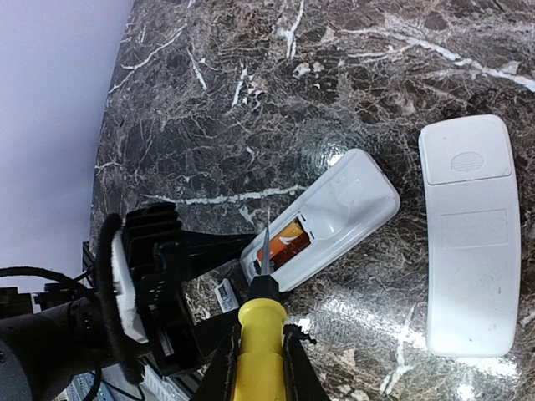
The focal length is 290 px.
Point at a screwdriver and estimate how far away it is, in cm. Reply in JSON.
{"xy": [262, 317], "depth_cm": 9.9}
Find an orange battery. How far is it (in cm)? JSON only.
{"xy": [292, 231], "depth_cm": 19.2}
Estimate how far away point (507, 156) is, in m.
0.107
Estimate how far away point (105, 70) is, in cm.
54.0
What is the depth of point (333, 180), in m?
0.175
